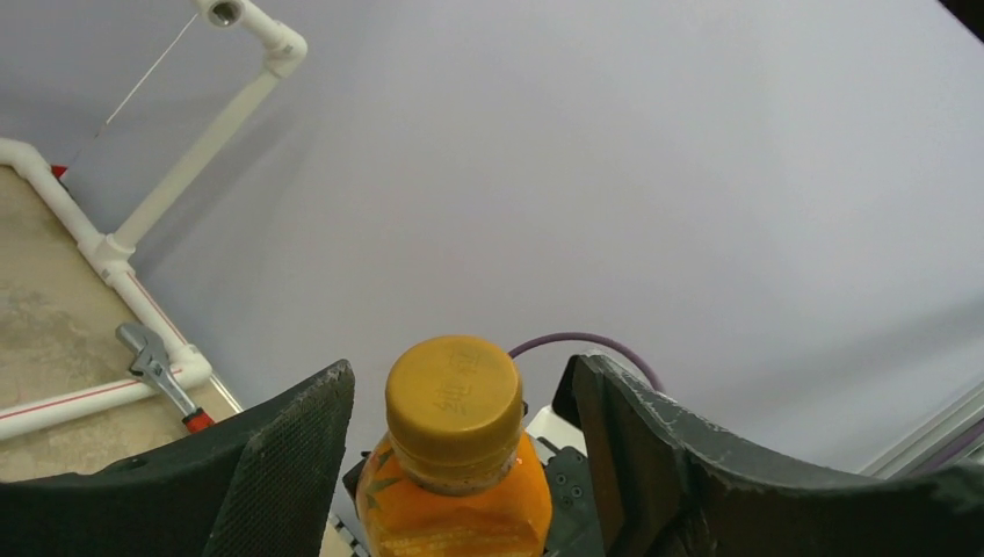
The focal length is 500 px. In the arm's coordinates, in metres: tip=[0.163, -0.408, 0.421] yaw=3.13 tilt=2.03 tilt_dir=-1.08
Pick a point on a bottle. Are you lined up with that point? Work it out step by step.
Bottle: pixel (453, 493)
Going straight down, the gripper lands at: (473, 363)
Gap right in the image ≈ 0.022 m, after correcting for the viewing angle (in raw pixels, the point is left of the landing spot)
Gap up in the image ≈ -0.010 m
Image right, in the arm's axes = (cos(yaw), sin(yaw)) = (cos(3.13), sin(3.13)) = (-1.000, 0.012)
Image up, in the arm's axes = (-sin(yaw), cos(yaw)) = (-0.012, -1.000)
Move = gap right × image right + gap up × image up = 0.022 × (-1.000, 0.012) + (-0.010) × (-0.012, -1.000) = (-0.022, 0.010) m
Goal = tip + move = (0.163, -0.408) + (-0.022, 0.010) = (0.141, -0.398) m
Length of the move = √((-0.022)² + 0.010²) = 0.024 m
Lined up (within 0.02 m)? 0.024 ≥ 0.02, so no
